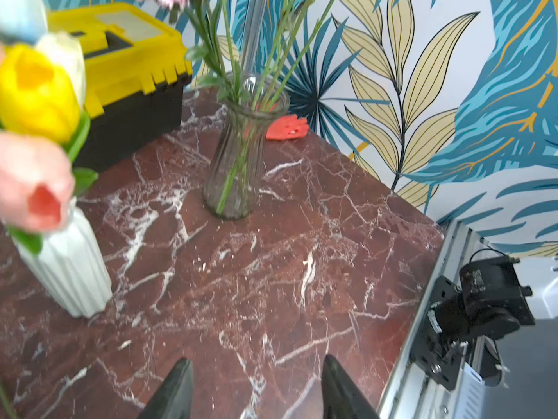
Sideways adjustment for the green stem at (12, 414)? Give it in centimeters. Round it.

Seen from the wrist camera, the green stem at (12, 414) is offset from the fingertips by 25 centimeters to the left.

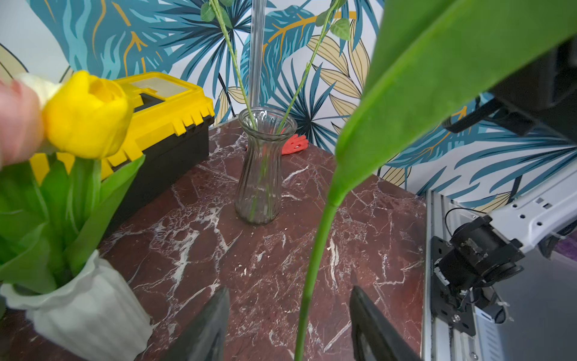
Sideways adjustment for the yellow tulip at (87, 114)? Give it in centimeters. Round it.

Seen from the wrist camera, the yellow tulip at (87, 114) is offset from the fingertips by 11 centimeters to the left.

